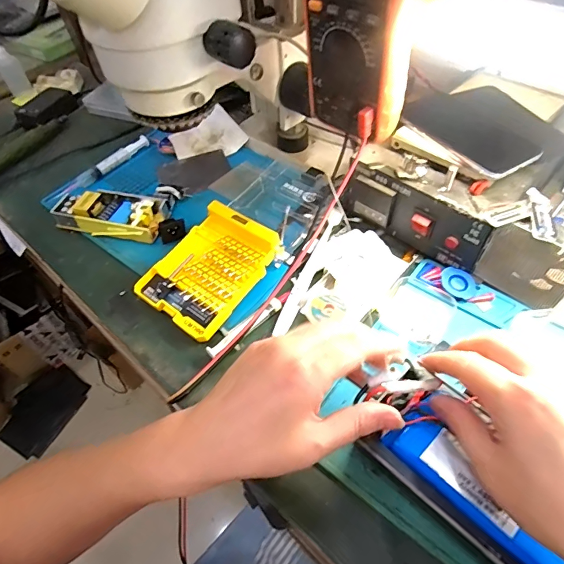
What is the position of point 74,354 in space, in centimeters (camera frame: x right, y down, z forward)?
(-63.9, 22.3, 125.5)

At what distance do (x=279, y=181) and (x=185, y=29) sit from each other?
0.228m

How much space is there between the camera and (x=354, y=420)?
255 millimetres

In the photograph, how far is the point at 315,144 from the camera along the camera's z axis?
56.9cm

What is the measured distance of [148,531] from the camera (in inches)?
36.98

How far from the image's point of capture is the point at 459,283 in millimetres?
418

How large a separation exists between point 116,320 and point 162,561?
2.570 ft

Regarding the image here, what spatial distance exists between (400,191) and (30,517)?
411 millimetres

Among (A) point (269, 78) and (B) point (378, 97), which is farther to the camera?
(A) point (269, 78)

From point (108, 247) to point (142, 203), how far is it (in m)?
0.068

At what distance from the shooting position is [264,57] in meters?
0.419

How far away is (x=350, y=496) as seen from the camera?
315 millimetres

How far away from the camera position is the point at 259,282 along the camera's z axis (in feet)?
1.435

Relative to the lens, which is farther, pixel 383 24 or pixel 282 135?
pixel 282 135

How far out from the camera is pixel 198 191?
54.4 centimetres

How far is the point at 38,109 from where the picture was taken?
649 mm

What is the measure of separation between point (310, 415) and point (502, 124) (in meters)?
0.512

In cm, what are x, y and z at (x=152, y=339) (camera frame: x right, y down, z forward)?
(-13.1, 5.9, 41.3)

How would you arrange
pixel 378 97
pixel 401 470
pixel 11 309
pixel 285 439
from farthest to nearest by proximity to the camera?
pixel 11 309, pixel 378 97, pixel 401 470, pixel 285 439

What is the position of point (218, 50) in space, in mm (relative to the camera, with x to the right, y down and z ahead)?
(-52, -190, 334)

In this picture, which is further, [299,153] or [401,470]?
[299,153]

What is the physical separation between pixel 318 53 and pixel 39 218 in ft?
1.418

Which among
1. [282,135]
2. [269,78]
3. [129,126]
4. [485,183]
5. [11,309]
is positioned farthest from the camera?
[11,309]
